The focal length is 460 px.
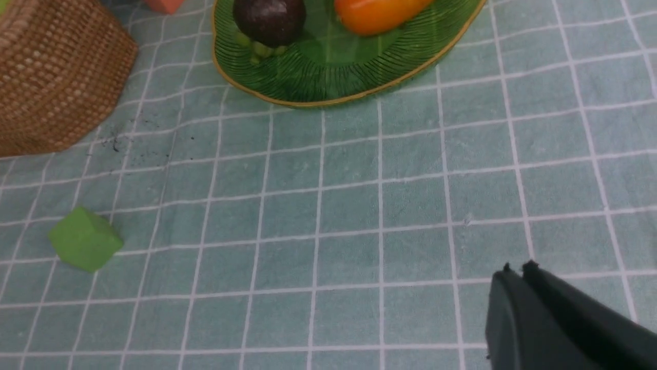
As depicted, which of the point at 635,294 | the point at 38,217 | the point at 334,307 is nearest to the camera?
the point at 635,294

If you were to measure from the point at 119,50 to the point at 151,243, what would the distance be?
0.749 ft

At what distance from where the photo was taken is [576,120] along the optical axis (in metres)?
0.33

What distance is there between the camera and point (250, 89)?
0.38m

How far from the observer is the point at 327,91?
1.316ft

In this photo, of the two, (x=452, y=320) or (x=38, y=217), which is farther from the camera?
(x=38, y=217)

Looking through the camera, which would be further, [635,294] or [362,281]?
[362,281]

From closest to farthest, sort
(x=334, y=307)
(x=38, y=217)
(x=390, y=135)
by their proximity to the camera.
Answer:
(x=334, y=307) < (x=390, y=135) < (x=38, y=217)

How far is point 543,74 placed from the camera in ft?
1.15

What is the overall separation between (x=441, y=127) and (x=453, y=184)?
50mm

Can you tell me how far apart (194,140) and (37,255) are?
0.562ft

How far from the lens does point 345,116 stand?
15.18 inches

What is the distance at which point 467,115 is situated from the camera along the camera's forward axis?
0.35 meters

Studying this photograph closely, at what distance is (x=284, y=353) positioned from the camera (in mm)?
310

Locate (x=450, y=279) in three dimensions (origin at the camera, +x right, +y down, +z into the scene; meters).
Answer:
(0.072, 0.055, 0.301)

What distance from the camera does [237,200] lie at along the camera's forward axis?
379 mm

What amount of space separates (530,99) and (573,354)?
0.31 m

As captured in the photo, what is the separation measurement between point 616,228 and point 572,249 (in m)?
0.03

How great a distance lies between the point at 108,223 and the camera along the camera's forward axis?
398 mm

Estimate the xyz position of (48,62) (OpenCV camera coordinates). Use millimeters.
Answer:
(-253, -114, 407)

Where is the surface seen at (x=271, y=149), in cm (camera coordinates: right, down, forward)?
(-5.7, -3.7, 39.3)

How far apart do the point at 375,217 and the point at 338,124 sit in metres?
0.09

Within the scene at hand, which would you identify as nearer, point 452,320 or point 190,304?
point 452,320
